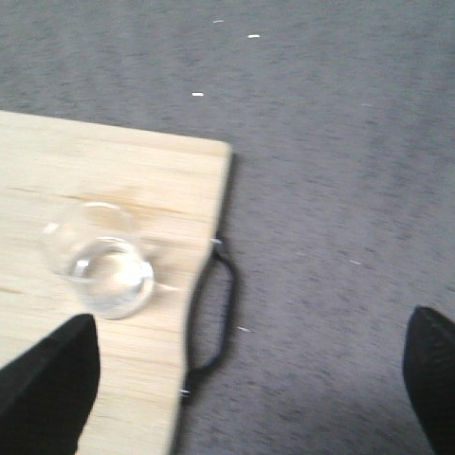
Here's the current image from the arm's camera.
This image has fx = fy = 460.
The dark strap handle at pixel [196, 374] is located 17.2 cm from the end effector's fingertips.
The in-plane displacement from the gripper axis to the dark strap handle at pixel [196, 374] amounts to 3.5 cm left and 11.2 cm down.
